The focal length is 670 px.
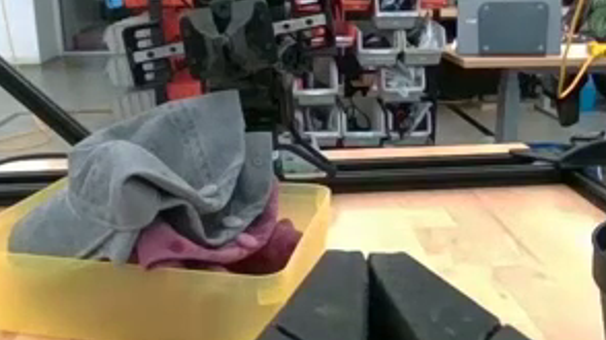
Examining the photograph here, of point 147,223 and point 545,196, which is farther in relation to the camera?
point 545,196

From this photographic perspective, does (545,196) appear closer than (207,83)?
No

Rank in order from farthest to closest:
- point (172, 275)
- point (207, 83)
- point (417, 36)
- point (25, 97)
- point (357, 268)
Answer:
point (417, 36) > point (25, 97) > point (207, 83) > point (172, 275) > point (357, 268)

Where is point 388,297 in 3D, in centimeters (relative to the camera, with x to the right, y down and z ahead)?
(1.0, 1.6, 8.2)

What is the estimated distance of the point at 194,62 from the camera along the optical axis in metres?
0.544

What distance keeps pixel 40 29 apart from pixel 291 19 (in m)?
5.163

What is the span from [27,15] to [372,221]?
16.970ft

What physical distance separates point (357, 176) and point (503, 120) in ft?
6.747

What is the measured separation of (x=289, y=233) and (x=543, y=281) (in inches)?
8.53

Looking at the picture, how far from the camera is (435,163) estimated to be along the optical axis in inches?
32.98

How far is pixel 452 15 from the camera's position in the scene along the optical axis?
2.439 metres

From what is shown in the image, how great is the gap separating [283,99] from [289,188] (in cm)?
8.3

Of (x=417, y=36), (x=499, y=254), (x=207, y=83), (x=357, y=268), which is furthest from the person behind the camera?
(x=417, y=36)

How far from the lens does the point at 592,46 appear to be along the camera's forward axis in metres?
2.490

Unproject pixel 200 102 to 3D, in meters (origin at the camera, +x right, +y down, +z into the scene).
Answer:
(-0.076, -0.051, 0.494)

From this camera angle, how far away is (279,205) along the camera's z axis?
0.595 meters

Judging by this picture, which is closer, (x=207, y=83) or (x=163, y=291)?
(x=163, y=291)

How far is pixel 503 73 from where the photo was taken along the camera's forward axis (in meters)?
2.525

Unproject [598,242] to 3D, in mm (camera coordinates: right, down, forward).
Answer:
(176, 43, 398)

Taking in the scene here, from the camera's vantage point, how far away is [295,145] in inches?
30.78

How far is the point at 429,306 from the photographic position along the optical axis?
0.254ft

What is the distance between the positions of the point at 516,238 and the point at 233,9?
1.128 ft

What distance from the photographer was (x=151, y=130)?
0.480 m
